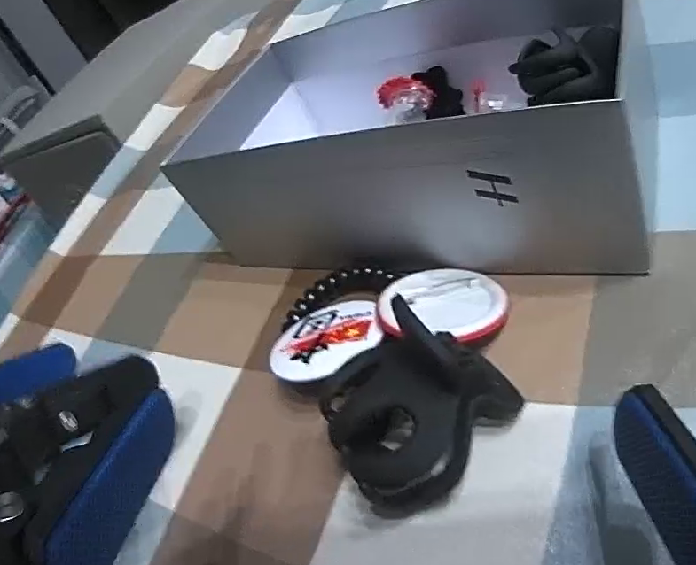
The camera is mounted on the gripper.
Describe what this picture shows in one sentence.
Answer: A gripper with blue-padded fingers is over a checked tablecloth where a black claw clip, two round badges and a black coiled band lie in front of an open silver-grey box holding more small items.
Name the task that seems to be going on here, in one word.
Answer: Sorting
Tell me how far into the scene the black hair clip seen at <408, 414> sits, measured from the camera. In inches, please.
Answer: 5.4
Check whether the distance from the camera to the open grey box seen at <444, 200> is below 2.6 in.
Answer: No
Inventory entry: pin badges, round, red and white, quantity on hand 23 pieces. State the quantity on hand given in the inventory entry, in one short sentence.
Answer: The quantity on hand is 23 pieces.
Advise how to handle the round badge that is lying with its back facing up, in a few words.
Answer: Grip the rim, avoiding the pin.
